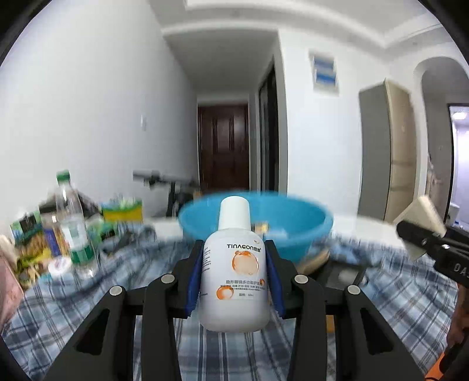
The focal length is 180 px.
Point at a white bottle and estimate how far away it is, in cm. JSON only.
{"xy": [233, 302], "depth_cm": 7.7}
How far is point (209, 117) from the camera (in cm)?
403.0
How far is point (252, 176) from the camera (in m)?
4.09
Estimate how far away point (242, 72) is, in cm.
265.4
